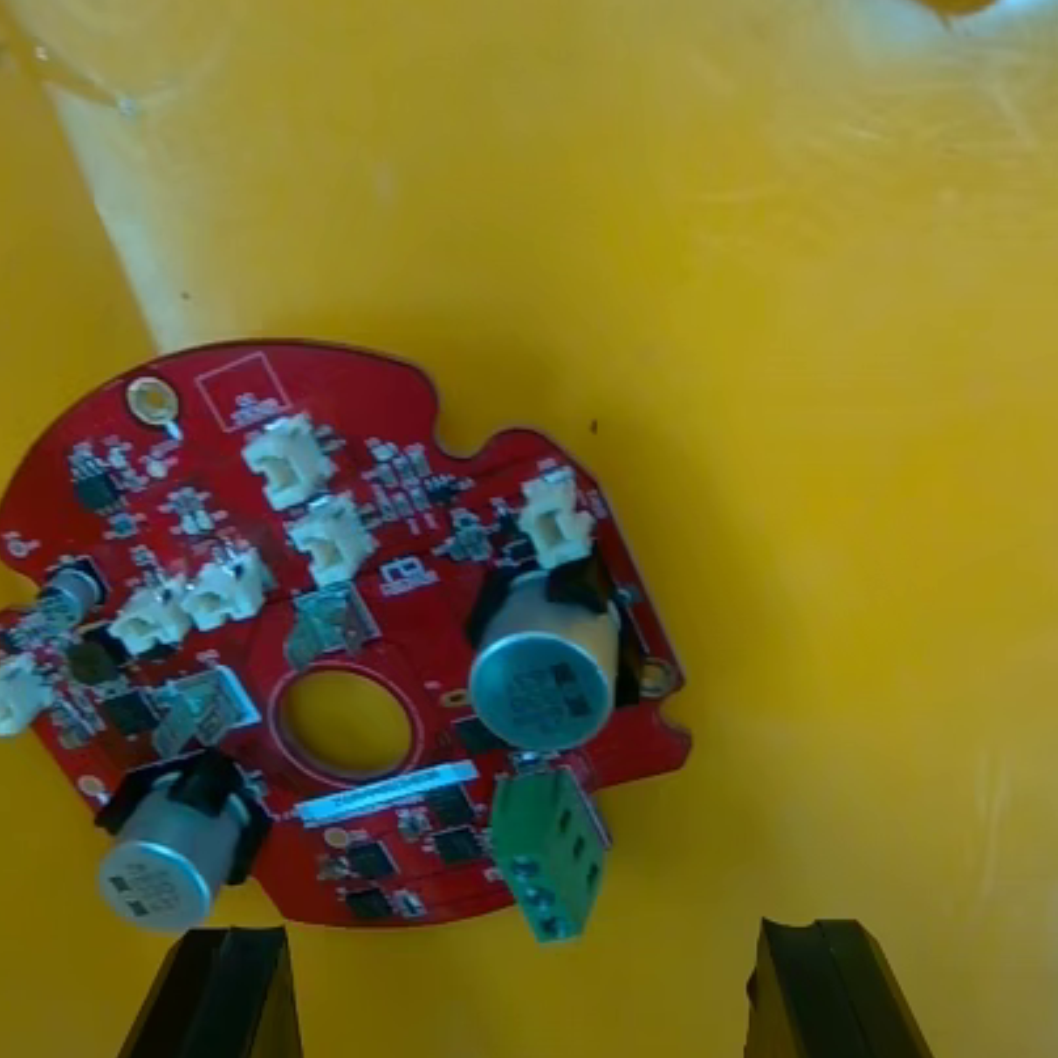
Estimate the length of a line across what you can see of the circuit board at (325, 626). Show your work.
Actual span ~ 8.6 cm
Endpoints: (24, 459), (610, 784)
Span in pixels = sqrt((610 - 24)**2 + (784 - 459)**2) = 670 px
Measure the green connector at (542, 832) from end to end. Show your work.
Actual span ~ 2.1 cm
Endpoints: (523, 775), (576, 934)
Span in pixels = sqrt((576 - 523)**2 + (934 - 775)**2) = 168 px
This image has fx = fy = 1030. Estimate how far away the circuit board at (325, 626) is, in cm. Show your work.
Distance = focal length * actual span / span in pixels = 1030 * 8.6 / 670 = 13.2 cm
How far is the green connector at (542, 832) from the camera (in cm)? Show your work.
Distance = focal length * actual span / span in pixels = 1030 * 2.1 / 168 = 12.9 cm
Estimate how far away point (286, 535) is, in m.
0.126
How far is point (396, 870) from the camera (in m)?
0.148
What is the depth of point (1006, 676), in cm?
12.7
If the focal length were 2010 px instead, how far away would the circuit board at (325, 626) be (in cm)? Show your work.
Distance = focal length * actual span / span in pixels = 2010 * 8.6 / 670 = 25.8 cm
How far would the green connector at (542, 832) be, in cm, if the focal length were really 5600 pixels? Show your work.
Distance = focal length * actual span / span in pixels = 5600 * 2.1 / 168 = 70.0 cm
